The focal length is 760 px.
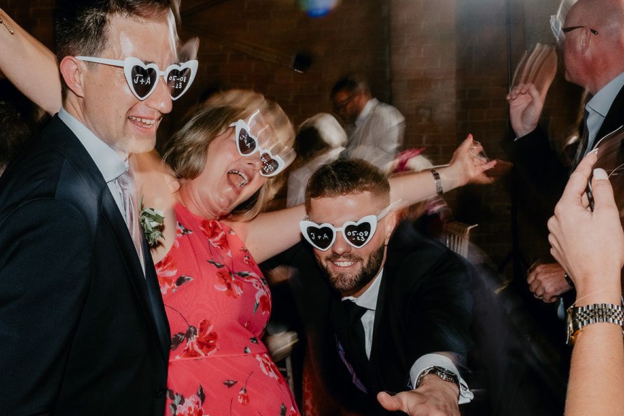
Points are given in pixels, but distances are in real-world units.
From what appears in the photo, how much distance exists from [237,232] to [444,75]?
4690 millimetres

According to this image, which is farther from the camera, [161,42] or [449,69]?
[449,69]

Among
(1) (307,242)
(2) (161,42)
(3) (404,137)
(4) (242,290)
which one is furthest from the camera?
(3) (404,137)

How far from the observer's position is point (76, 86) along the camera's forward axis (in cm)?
178

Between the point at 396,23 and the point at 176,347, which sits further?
the point at 396,23

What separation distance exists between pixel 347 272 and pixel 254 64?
5.11 meters

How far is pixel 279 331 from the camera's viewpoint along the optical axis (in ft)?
11.3

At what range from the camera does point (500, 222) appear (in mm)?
7277

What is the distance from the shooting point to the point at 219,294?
222cm

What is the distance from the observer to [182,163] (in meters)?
2.56

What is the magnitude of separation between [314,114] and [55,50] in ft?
18.3

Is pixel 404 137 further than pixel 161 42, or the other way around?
pixel 404 137

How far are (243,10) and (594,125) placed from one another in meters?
4.96

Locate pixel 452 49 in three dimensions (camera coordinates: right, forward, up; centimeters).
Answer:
(128, 701, 145)

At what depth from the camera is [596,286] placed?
1.29 metres

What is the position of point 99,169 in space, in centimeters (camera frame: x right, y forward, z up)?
(-48, 170, 9)

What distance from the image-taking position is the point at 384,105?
639 centimetres

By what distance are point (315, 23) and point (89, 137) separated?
5842 mm

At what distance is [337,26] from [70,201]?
6.14m

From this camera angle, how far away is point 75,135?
1.70m

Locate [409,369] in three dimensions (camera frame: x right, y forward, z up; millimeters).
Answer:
(312, 2421, -516)

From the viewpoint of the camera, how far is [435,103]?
699cm

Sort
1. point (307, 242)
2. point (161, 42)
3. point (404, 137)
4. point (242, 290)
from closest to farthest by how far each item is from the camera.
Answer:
point (161, 42) < point (242, 290) < point (307, 242) < point (404, 137)
